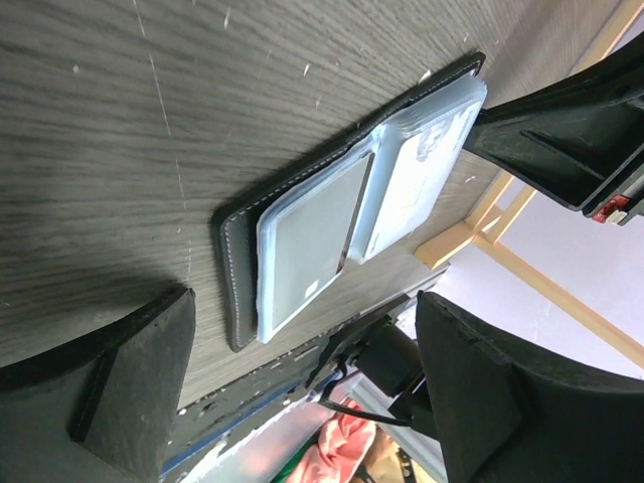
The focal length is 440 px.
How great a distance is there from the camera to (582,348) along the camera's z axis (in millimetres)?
655

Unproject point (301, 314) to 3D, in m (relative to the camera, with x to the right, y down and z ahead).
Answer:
(-0.013, 0.045, 0.270)

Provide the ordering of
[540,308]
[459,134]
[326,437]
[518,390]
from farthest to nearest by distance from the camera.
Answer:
[326,437], [540,308], [459,134], [518,390]

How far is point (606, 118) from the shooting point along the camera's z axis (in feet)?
0.717

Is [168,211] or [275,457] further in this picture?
[275,457]

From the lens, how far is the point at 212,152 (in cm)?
11.4

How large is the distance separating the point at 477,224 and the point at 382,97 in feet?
1.256

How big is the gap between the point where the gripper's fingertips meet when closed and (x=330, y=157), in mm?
50

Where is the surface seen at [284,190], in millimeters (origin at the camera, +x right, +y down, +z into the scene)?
(-13, -17, 148)

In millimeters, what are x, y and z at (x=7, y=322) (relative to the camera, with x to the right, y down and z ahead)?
(-72, 19, 97)

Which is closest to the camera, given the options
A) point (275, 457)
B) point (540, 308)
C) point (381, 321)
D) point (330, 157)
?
point (330, 157)

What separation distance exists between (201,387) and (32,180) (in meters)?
0.165

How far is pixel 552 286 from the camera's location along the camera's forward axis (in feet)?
1.587

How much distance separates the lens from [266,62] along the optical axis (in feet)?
0.352

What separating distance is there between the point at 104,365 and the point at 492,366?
0.077 m

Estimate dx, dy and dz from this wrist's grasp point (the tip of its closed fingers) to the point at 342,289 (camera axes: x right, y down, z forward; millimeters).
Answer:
(21, 15, 159)

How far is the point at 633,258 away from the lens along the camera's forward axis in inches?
24.03

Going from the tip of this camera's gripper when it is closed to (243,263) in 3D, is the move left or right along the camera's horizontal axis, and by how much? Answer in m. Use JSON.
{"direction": "left", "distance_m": 0.022}

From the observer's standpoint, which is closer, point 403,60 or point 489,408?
point 489,408

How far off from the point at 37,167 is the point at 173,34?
0.036 meters

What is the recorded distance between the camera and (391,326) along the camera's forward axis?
46.6cm

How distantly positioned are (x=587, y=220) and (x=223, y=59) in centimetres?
67.1

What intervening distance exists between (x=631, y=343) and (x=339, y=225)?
42.5 cm

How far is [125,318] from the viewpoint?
0.109m

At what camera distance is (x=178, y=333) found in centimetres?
13.0

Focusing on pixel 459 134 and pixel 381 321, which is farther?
pixel 381 321

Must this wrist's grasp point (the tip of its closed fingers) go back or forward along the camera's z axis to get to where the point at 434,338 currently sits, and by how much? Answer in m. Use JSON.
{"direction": "back", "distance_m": 0.024}
